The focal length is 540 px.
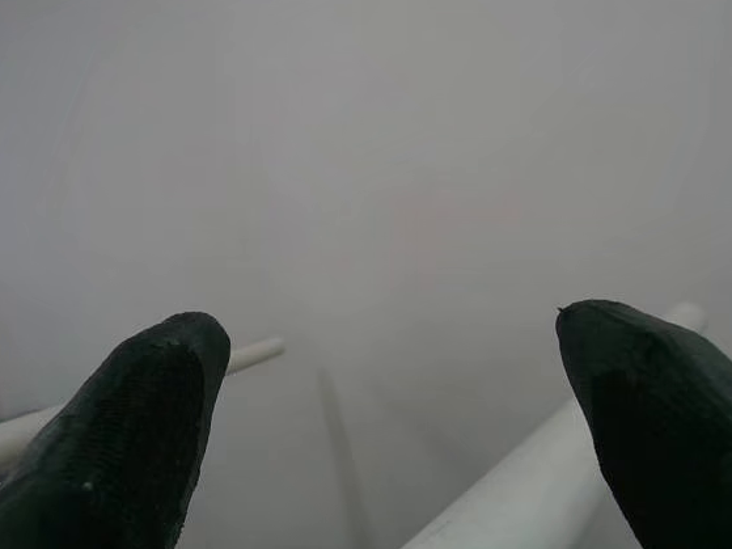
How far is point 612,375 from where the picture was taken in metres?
0.08

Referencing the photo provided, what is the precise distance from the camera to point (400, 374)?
0.81 m

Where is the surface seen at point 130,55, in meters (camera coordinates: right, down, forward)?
(-0.390, -0.362, 0.876)

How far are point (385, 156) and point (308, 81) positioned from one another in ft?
0.54

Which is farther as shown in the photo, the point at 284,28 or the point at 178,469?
the point at 284,28

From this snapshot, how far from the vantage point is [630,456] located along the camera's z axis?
76 mm

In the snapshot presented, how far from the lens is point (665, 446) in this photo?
69mm

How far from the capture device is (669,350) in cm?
7.3

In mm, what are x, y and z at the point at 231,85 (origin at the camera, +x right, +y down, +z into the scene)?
(-210, -292, 826)

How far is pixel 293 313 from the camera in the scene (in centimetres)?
84.6

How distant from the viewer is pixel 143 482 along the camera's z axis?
0.06 meters

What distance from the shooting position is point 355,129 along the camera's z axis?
79.4cm

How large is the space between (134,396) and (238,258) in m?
0.81

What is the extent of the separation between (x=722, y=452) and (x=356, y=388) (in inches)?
31.20

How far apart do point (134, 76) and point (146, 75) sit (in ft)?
0.08

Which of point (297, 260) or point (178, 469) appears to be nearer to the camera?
point (178, 469)

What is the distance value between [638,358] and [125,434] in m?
0.07

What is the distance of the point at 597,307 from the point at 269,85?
801 millimetres

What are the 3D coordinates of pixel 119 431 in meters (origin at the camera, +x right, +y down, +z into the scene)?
(-0.030, 0.019, 0.064)

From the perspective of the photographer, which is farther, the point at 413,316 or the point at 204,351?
the point at 413,316

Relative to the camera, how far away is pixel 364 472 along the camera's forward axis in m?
0.85
